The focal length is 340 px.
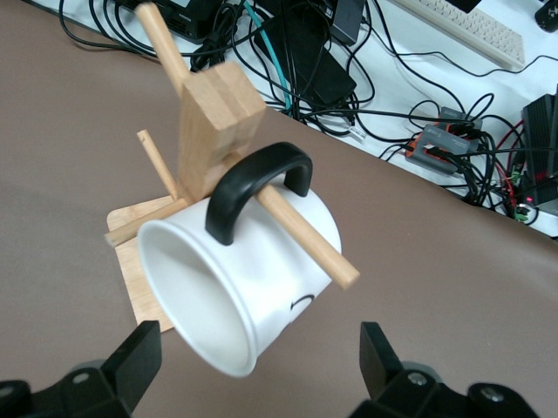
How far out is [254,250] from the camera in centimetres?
16.2

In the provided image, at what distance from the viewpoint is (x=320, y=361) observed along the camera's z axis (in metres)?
0.451

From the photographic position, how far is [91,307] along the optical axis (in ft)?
1.292

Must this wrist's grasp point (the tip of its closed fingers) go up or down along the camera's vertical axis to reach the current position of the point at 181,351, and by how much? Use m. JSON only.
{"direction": "down", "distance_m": 0.106}

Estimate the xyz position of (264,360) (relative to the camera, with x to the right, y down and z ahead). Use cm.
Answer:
(-2.2, 19.0, 43.1)

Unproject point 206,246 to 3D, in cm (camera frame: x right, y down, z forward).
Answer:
(-3.4, 1.5, 15.3)

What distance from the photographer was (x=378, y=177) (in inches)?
22.46

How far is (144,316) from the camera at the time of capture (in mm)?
397

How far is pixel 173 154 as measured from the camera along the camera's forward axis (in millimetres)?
477

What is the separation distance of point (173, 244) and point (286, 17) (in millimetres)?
522

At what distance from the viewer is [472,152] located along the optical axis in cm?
59.8

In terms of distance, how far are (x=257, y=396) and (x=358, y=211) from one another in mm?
303

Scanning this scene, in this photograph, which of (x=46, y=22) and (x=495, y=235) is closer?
(x=46, y=22)

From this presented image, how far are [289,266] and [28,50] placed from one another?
522 millimetres

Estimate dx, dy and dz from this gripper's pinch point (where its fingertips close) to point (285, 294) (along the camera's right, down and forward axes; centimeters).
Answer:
(1.2, -2.1, 0.4)

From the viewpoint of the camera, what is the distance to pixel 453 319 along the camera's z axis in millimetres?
530

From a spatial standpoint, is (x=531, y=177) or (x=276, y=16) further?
(x=531, y=177)

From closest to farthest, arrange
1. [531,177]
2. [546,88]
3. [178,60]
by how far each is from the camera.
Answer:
[178,60] < [531,177] < [546,88]

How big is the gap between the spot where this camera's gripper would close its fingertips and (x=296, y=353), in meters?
0.309

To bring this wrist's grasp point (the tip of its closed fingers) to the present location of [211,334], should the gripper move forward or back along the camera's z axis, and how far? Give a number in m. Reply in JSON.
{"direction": "forward", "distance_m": 0.044}

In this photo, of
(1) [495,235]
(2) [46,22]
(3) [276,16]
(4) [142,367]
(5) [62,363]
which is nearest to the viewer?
(4) [142,367]

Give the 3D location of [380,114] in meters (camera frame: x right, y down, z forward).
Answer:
(0.180, -0.179, 0.613)

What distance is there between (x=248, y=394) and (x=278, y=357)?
2.20 inches

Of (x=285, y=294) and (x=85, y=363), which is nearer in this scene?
(x=285, y=294)

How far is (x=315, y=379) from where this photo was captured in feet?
1.451

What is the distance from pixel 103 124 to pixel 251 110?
1.347 ft

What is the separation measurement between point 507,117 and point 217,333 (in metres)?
0.798
